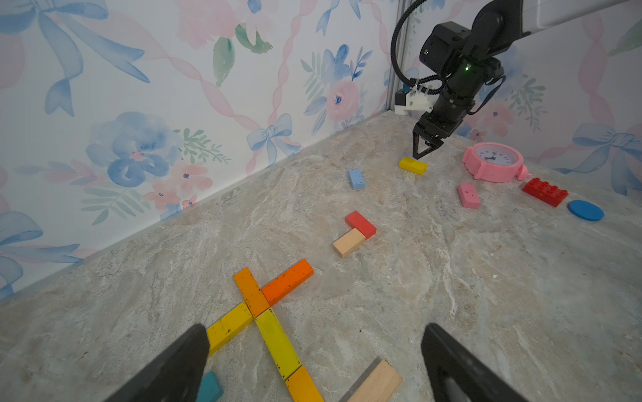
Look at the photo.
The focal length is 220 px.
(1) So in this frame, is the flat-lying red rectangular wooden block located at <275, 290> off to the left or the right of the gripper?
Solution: Left.
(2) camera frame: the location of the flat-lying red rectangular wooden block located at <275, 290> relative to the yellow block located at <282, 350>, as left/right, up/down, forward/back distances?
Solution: Left: 2.0 cm, up: 5.5 cm, forward: 6.0 cm.
